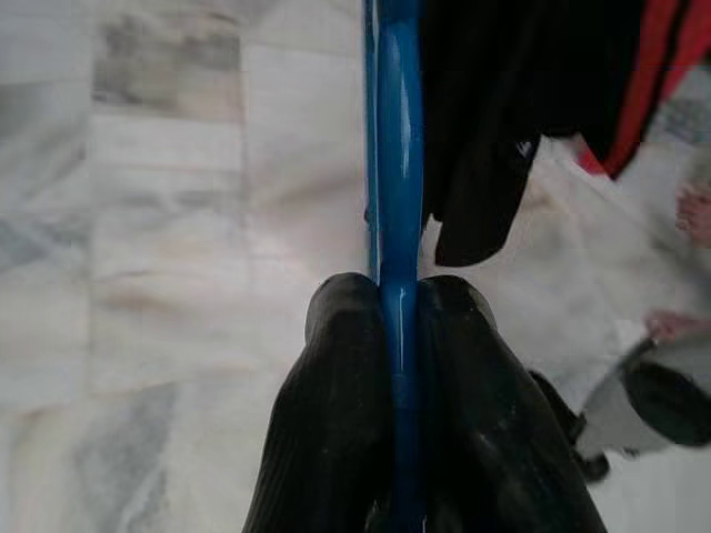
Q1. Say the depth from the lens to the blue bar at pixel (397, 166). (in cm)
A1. Its depth is about 8.5 cm.

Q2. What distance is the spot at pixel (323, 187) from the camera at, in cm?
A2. I'd estimate 84.3 cm.

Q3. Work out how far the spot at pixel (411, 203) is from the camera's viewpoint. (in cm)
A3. The depth is 8.5 cm.

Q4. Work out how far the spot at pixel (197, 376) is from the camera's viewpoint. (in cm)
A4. The spot at pixel (197, 376) sits about 70.8 cm away.

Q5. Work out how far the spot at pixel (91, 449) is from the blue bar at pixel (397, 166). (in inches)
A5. I get 30.1 in.

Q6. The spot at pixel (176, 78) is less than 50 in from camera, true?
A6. Yes.

